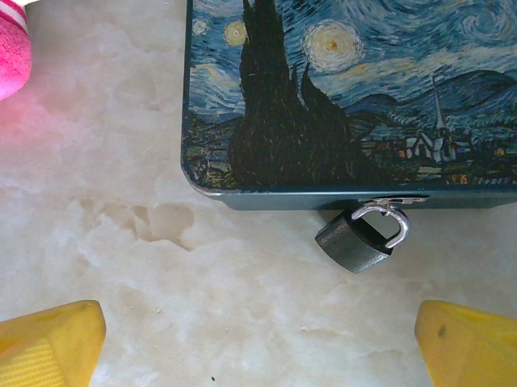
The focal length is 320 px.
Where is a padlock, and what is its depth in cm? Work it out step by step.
Location: (349, 239)
Edge pixels: (346, 210), (385, 258)
Apparent span = √((385 - 346)² + (258 - 210)²) = 62 px
True span ≈ 3.1 cm
Distance = focal length · true span / apparent span = 320 · 3.1 / 62 = 16.0 cm
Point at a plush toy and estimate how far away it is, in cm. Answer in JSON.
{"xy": [14, 42], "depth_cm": 18.7}
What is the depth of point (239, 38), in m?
0.13
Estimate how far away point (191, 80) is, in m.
0.13
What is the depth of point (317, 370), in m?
0.18
